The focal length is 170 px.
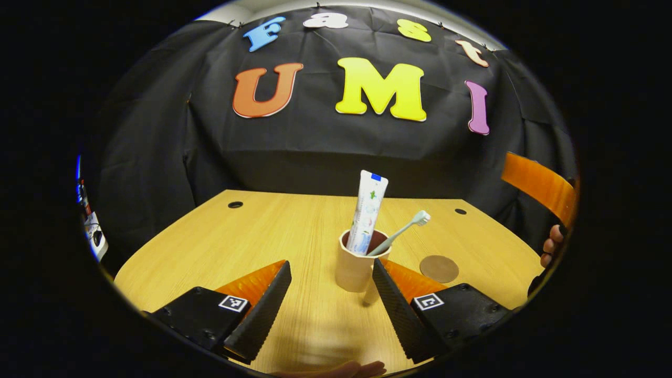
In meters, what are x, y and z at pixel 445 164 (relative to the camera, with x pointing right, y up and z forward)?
(0.476, 0.146, 0.589)

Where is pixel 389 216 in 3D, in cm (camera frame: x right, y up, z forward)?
(18.4, -8.2, 52.0)

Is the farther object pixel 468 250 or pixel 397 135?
pixel 397 135

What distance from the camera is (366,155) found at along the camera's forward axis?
58.5 centimetres

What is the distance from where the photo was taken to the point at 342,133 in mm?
570

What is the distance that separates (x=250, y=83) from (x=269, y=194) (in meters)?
0.559

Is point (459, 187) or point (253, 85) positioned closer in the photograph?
point (253, 85)

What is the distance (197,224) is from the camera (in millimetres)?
371

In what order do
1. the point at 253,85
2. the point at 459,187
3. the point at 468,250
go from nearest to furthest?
the point at 468,250 → the point at 253,85 → the point at 459,187

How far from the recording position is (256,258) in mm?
290

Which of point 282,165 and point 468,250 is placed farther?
point 282,165

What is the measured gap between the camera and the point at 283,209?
525 mm

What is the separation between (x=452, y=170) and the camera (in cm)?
59.7

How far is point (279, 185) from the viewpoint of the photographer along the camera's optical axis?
63.5 cm

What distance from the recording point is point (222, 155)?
577 mm

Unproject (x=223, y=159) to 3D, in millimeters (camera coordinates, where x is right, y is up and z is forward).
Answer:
(-465, 168, 587)

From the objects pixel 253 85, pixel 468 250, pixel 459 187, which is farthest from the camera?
pixel 459 187

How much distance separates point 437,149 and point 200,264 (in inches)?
33.58

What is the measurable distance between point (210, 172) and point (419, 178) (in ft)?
3.024

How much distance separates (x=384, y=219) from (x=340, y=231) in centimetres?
16.2

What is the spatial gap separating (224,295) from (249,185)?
2.154 ft

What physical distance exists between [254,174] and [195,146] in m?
0.361

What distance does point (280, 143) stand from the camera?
57.3 cm
